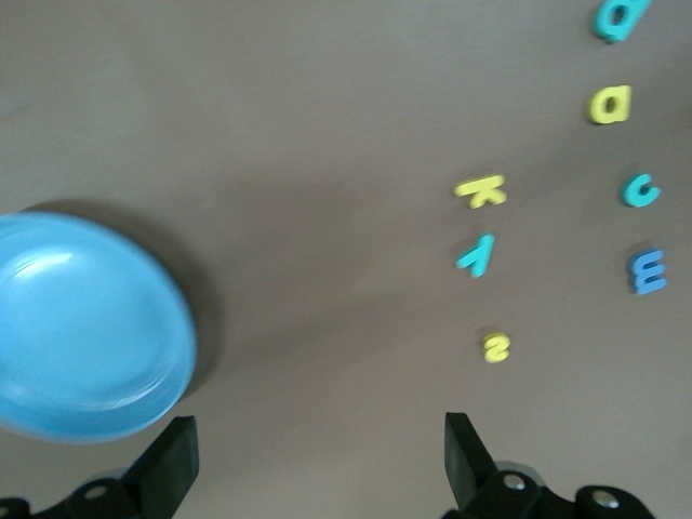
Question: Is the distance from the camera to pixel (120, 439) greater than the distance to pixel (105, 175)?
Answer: Yep.

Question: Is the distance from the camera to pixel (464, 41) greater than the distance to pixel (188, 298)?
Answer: Nope.

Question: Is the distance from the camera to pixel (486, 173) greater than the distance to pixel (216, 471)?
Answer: Nope.

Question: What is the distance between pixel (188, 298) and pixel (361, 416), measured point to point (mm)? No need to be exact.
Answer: 190 mm.

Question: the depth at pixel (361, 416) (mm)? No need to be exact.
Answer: 392 mm.

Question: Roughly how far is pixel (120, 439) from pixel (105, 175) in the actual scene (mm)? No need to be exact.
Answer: 247 mm.

